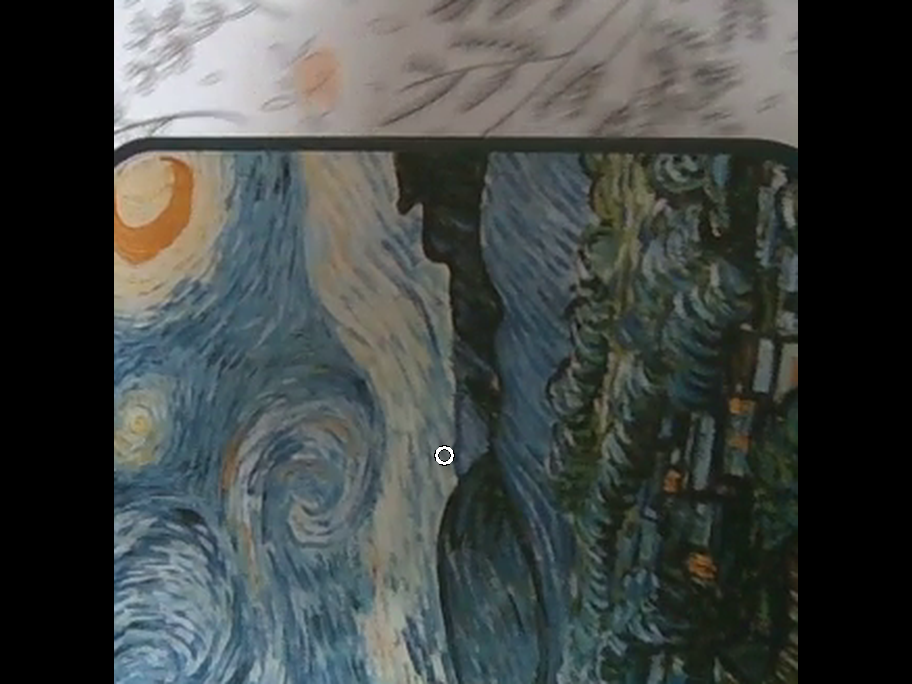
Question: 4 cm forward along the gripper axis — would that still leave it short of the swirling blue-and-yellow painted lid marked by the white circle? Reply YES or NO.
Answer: NO

